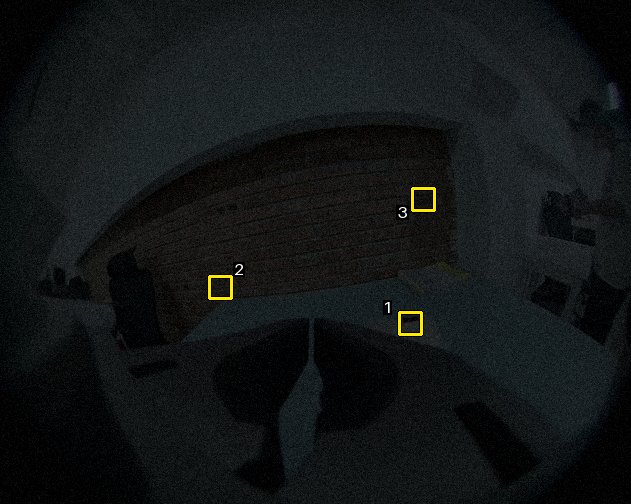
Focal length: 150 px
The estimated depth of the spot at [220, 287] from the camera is seventy centimetres.
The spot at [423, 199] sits fifty-seven centimetres from the camera.
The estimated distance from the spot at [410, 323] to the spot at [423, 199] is fifty-seven centimetres.
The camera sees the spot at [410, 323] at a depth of twenty-seven centimetres.
